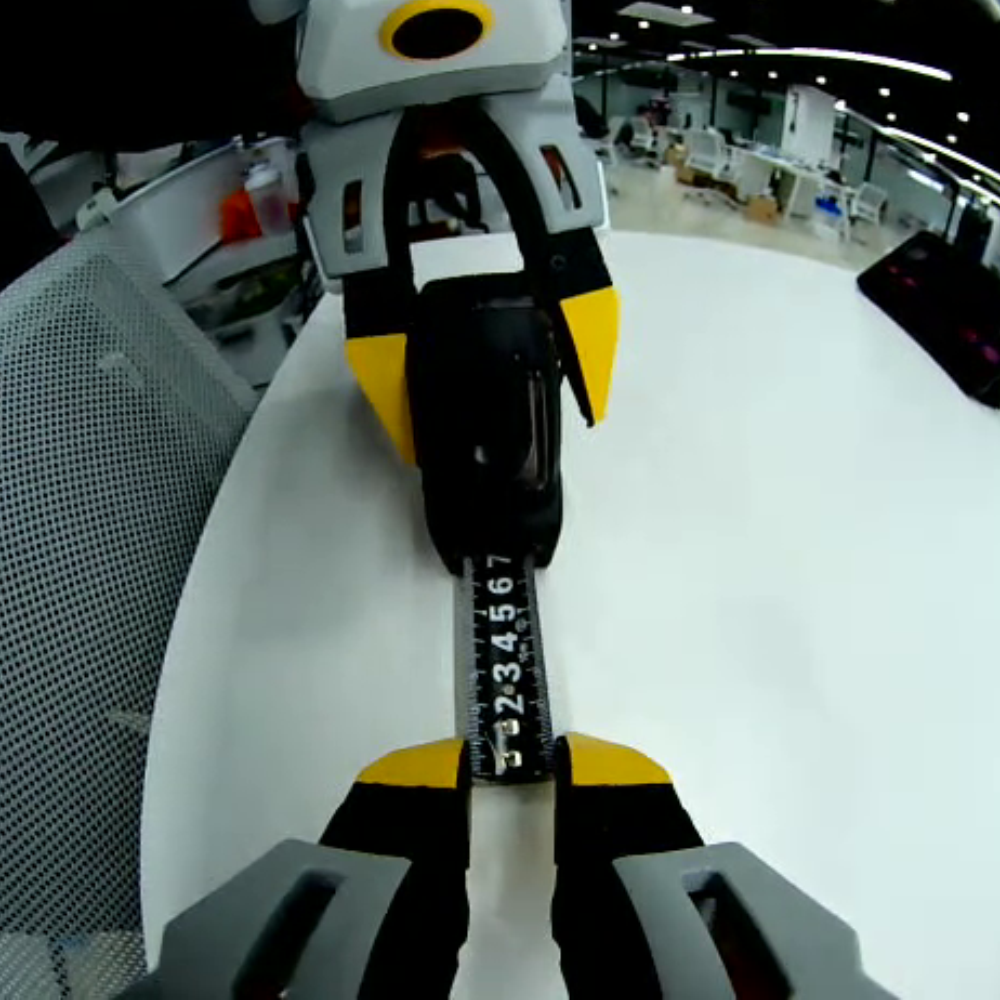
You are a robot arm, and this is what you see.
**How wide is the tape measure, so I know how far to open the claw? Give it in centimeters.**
2.3

